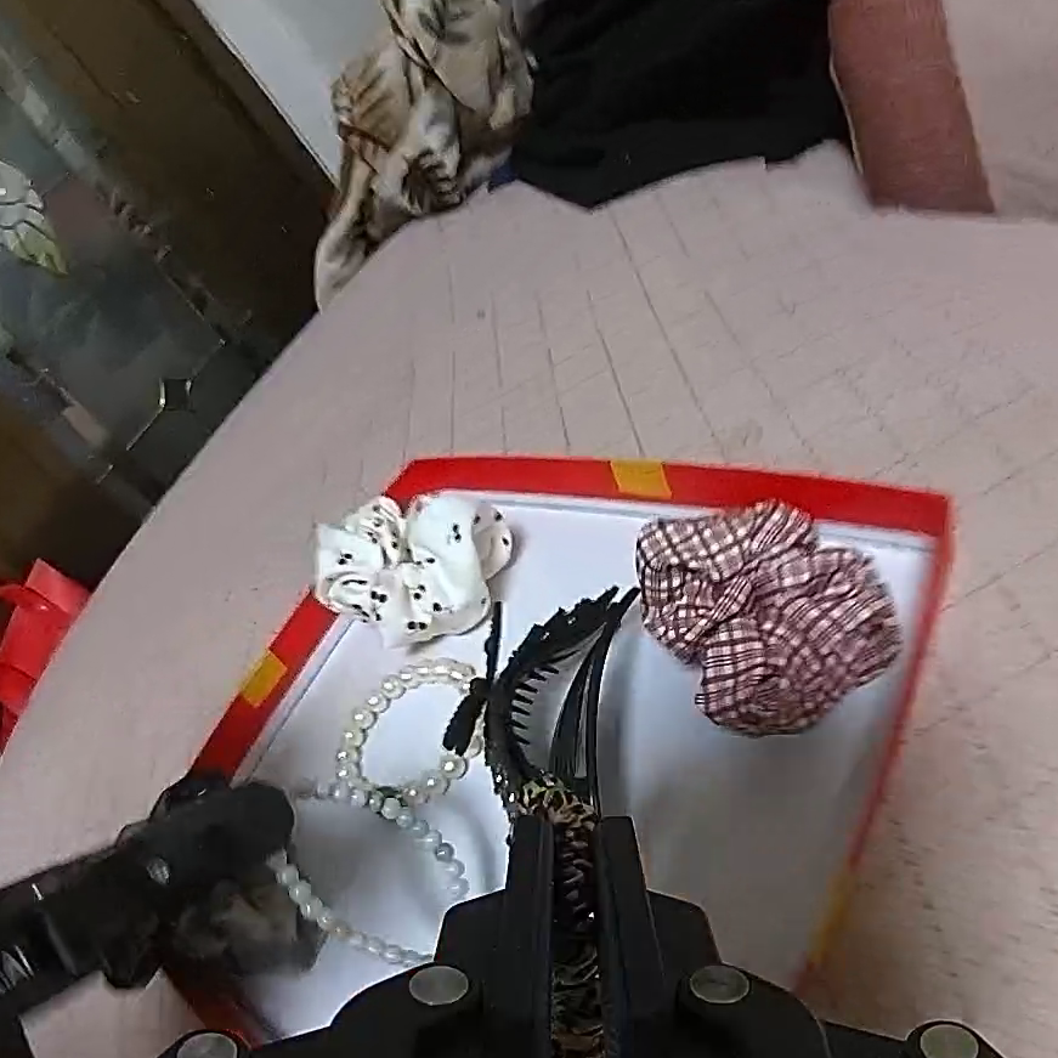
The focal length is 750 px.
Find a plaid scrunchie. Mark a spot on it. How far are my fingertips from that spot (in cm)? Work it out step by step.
Where the fingertips would meet: at (567, 849), depth ~ 12.9 cm
Plaid scrunchie: at (786, 623), depth ~ 20.8 cm
Ahead = object depth - fingertip depth = 20.8 - 12.9 = 7.9 cm
Right of the fingertips ~ 6.3 cm
Down from the fingertips ~ -4.2 cm
Distance = sqrt(ahead**2 + right**2 + down**2) = sqrt(7.9**2 + 6.3**2 + (-4.2)**2) = 10.9 cm
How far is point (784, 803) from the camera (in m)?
0.207
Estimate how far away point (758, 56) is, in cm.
40.4
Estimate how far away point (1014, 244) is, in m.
0.312
